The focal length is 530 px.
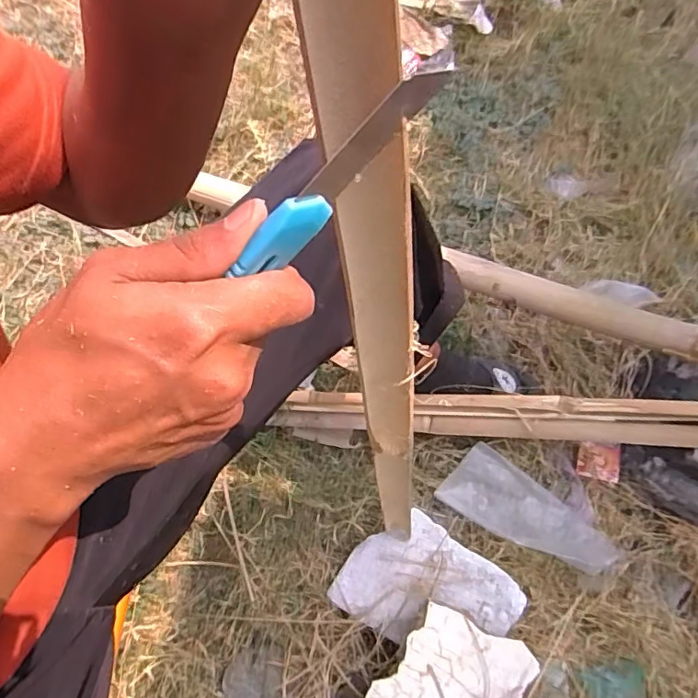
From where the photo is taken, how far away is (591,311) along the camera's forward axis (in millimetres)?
756

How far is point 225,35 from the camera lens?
16.5 centimetres

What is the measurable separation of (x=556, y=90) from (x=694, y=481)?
778 millimetres

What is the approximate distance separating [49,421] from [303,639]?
58.8 centimetres

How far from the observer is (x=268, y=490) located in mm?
714

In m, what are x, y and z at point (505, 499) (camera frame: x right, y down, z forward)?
(0.208, 0.212, 0.752)

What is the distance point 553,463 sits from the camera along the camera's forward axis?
0.791 m

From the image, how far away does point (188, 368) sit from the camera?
0.567 feet

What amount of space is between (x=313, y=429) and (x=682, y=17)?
1315 millimetres

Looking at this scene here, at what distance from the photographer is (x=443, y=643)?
1.867 ft

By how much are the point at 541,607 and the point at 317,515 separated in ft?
1.042

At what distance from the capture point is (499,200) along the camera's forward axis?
1.000 meters

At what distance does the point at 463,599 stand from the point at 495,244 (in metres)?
0.580

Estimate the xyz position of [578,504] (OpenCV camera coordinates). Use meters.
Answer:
(0.311, 0.221, 0.773)

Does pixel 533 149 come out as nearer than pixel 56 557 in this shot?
No

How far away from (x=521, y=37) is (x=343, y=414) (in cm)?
93.9

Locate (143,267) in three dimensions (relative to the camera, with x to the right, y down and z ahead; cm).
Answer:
(-7.1, -2.7, 17.8)

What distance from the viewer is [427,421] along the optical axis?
75.9 cm

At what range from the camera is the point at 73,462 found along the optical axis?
7.08 inches

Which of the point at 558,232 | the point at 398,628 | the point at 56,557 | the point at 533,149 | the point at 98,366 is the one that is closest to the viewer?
the point at 98,366

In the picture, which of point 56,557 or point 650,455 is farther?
point 650,455

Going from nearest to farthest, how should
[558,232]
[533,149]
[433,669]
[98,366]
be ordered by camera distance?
[98,366], [433,669], [558,232], [533,149]

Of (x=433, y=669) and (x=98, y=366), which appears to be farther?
(x=433, y=669)
